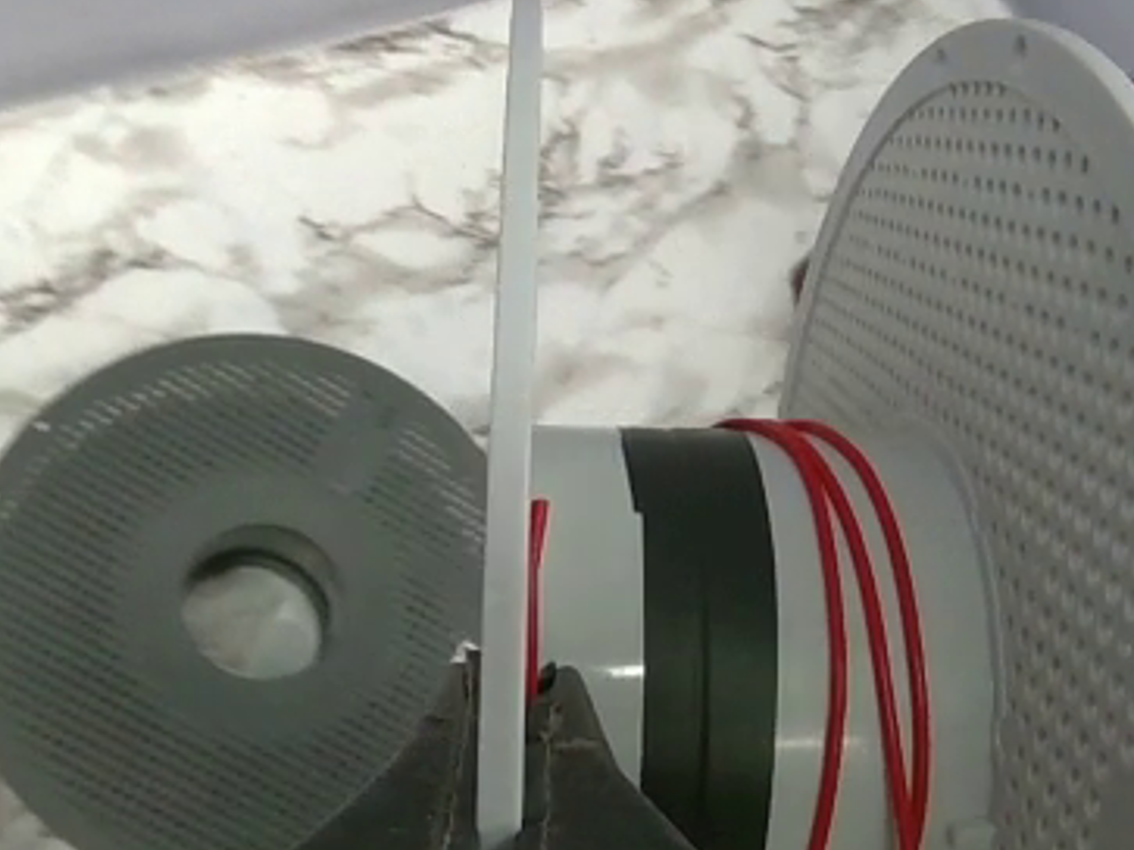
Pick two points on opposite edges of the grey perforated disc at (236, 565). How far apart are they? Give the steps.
Actual size ≈ 19.4 cm
Edges: (16, 786), (413, 389)
Size in pixels = √((413 - 16)² + (786 - 389)²) = 561 px
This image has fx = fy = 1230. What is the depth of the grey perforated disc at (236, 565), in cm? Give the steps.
Depth = focal length · actual size / size in pixels = 1230 · 19.4 / 561 = 42.5 cm
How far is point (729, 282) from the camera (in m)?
0.610
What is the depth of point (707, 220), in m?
0.616
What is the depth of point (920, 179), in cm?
18.6
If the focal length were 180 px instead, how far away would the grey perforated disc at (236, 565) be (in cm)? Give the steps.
Depth = focal length · actual size / size in pixels = 180 · 19.4 / 561 = 6.2 cm
